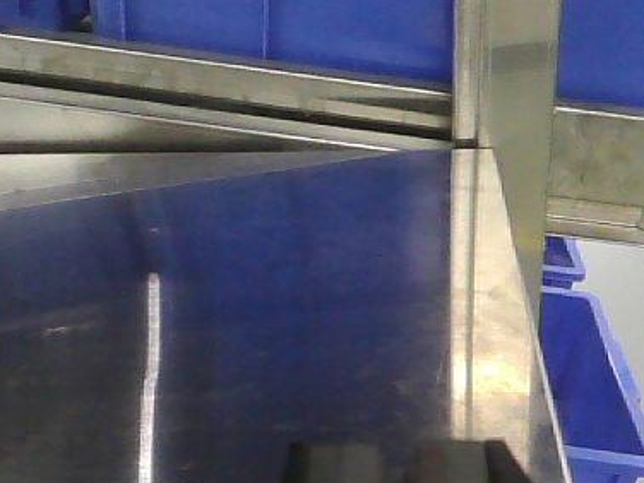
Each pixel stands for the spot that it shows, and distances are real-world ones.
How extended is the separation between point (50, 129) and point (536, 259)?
0.344 meters

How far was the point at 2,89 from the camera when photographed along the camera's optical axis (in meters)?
0.592

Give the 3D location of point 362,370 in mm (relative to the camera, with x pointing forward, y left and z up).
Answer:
(340, -16, -52)

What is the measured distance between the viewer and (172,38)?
0.601 meters

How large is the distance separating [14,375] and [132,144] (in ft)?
0.862

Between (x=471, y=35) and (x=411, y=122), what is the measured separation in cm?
9.3

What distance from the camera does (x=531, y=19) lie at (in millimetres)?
482

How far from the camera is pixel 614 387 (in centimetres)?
110.7

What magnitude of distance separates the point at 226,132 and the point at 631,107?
0.272m

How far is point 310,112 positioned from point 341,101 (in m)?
0.022

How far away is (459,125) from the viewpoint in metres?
0.524

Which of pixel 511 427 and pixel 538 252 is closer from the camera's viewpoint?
pixel 511 427

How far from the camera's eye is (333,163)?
1.735 ft

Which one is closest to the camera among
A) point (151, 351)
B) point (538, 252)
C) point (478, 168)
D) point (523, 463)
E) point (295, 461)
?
point (295, 461)

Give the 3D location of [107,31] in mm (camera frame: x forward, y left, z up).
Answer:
(604, 146, 144)

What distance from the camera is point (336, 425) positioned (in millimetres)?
313

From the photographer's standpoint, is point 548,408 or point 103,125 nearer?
point 548,408

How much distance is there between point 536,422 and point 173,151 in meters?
0.342

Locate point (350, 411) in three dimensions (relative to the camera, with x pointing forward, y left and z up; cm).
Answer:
(31.9, -1.1, -6.5)

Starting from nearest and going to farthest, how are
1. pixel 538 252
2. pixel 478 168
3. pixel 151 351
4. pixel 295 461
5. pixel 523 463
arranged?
pixel 295 461 → pixel 523 463 → pixel 151 351 → pixel 478 168 → pixel 538 252

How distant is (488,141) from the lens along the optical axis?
51.7cm

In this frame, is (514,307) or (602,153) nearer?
(514,307)

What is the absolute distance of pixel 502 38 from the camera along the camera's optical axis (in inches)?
19.11
